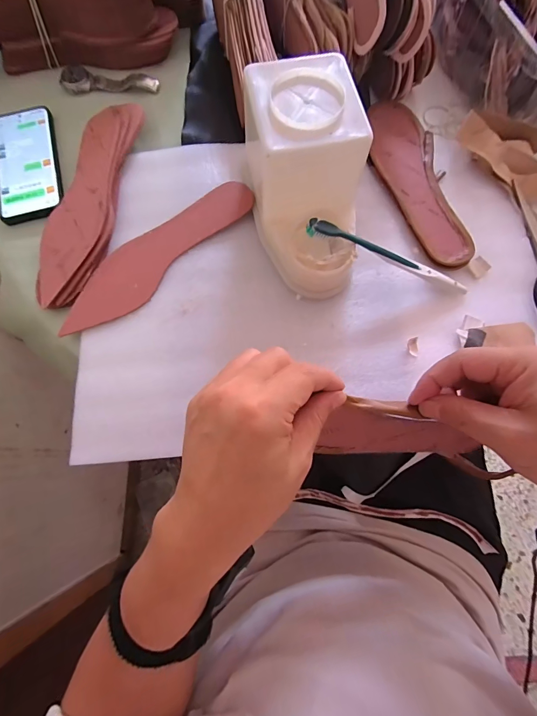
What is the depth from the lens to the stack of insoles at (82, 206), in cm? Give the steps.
Edge pixels: (117, 105), (54, 309)
Actual span across the line of sight ≈ 25.2 cm
Span in the image = √((117 - 54)² + (309 - 105)²) = 214 px
Focal length ≈ 340 px
Distance from the camera = focal length × actual span / span in the image = 340 × 25.2 / 214 = 40.0 cm
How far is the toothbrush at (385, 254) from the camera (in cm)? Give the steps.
Edge pixels: (306, 227), (464, 286)
Actual span across the line of sight ≈ 17.3 cm
Span in the image = √((464 - 306)² + (286 - 227)²) = 169 px
Distance from the camera = focal length × actual span / span in the image = 340 × 17.3 / 169 = 34.8 cm
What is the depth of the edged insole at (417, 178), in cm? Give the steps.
Edge pixels: (384, 102), (447, 268)
Actual span across the line of sight ≈ 21.3 cm
Span in the image = √((447 - 384)² + (268 - 102)²) = 178 px
Distance from the camera = focal length × actual span / span in the image = 340 × 21.3 / 178 = 40.7 cm
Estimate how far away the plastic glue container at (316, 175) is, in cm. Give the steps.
Edge pixels: (306, 56), (315, 298)
Actual span across the line of sight ≈ 24.4 cm
Span in the image = √((315 - 306)² + (298 - 56)²) = 242 px
Distance from the camera = focal length × actual span / span in the image = 340 × 24.4 / 242 = 34.3 cm
